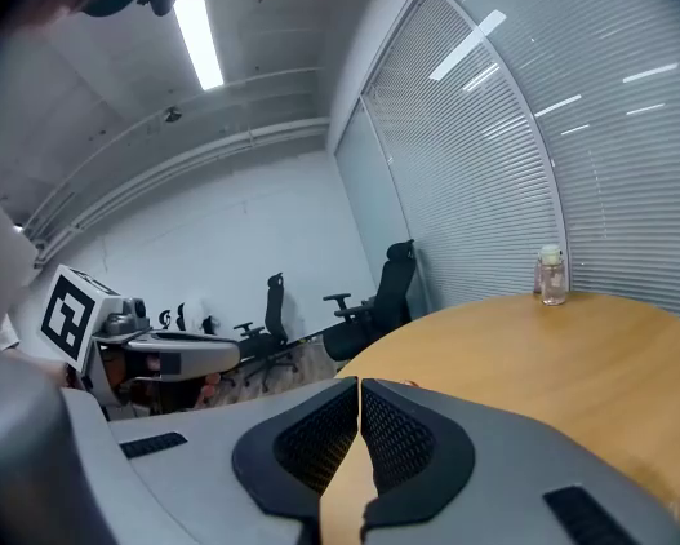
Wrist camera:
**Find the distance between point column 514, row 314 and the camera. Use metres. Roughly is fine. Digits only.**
0.45

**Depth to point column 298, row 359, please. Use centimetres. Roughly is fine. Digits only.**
211

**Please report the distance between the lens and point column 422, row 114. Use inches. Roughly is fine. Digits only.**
36

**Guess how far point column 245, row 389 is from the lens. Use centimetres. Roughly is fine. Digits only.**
177

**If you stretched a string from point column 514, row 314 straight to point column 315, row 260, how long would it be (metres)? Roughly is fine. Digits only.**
2.14

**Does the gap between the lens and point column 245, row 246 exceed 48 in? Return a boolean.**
true

